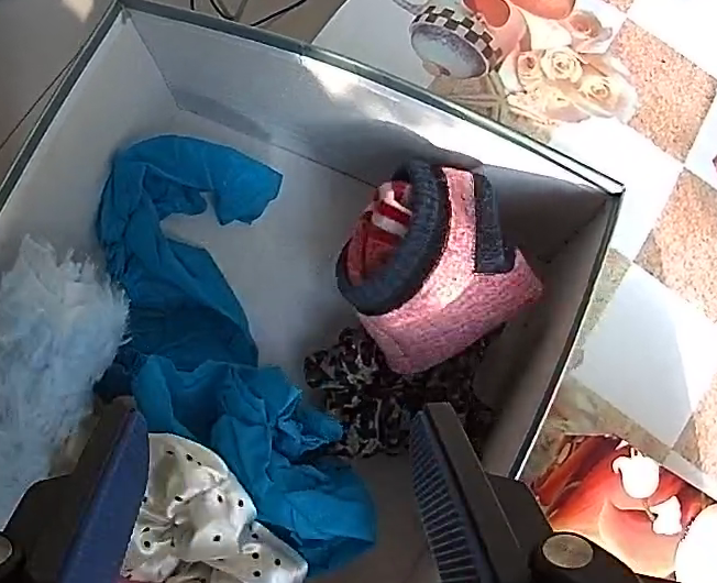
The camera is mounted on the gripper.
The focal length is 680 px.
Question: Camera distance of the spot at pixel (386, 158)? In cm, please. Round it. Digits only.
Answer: 28

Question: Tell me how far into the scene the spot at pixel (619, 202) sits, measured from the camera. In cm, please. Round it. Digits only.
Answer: 21

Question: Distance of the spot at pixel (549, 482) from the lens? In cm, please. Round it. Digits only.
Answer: 25

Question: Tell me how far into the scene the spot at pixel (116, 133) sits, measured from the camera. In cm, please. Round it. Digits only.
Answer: 28

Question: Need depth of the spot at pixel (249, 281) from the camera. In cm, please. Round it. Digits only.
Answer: 30

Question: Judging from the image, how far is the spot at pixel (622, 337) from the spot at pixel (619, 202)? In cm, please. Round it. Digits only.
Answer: 11

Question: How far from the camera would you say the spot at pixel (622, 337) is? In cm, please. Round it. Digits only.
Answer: 30

